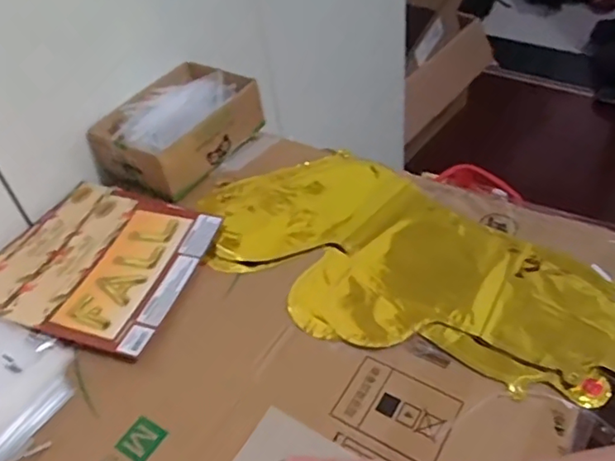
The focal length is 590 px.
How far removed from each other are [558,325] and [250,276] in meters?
0.293

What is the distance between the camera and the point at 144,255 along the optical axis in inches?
24.63

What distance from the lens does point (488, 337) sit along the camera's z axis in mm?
521

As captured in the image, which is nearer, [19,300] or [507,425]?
[507,425]

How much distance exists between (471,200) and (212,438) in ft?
1.214

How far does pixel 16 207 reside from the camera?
66.4cm

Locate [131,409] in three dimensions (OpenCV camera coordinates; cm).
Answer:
(-15.3, 15.5, 50.5)

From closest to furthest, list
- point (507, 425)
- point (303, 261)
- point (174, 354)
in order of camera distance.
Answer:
point (507, 425), point (174, 354), point (303, 261)

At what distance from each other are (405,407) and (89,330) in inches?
11.85

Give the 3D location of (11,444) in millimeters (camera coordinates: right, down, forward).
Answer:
(-248, 180, 488)

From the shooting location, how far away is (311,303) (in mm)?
560

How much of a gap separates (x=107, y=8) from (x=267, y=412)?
0.796 meters

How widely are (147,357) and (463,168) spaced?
0.726 m

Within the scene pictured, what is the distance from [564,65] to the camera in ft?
8.620

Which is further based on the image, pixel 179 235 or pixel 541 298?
pixel 179 235

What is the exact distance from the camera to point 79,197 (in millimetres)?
710

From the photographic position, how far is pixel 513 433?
1.523ft

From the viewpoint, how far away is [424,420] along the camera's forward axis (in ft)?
1.563

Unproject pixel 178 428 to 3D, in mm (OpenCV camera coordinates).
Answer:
(-108, 165, 489)

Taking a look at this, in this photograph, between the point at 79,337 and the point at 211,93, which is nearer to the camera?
the point at 79,337

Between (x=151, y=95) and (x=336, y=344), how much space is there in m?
0.424

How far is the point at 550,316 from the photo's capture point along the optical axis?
1.748 feet

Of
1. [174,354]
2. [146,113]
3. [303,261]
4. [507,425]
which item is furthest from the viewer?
[146,113]
